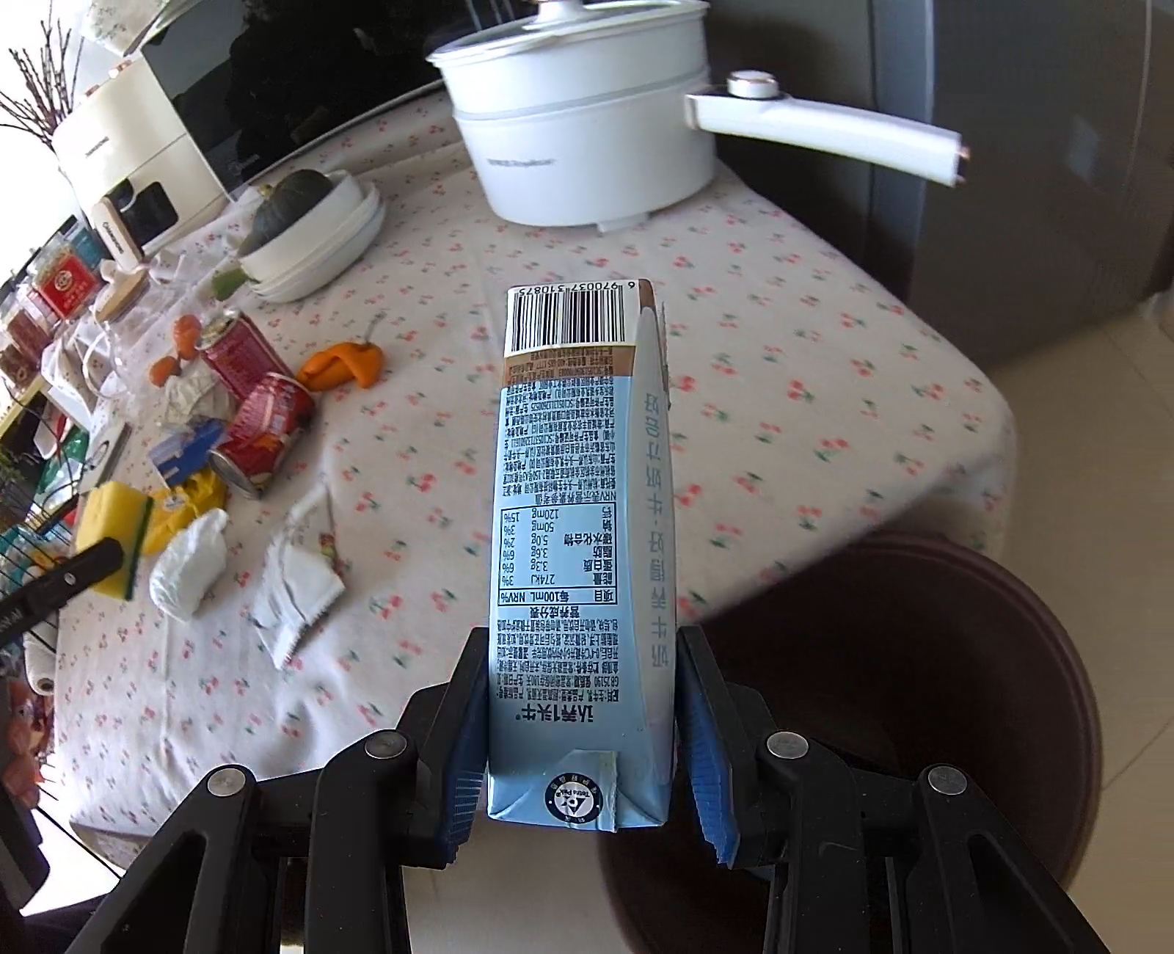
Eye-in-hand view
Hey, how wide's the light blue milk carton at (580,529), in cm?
roughly 3.7 centimeters
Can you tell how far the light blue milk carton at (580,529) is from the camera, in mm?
roughly 102 millimeters
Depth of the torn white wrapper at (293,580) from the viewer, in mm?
roughly 256 millimeters
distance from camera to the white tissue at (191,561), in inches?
roughly 10.4 inches
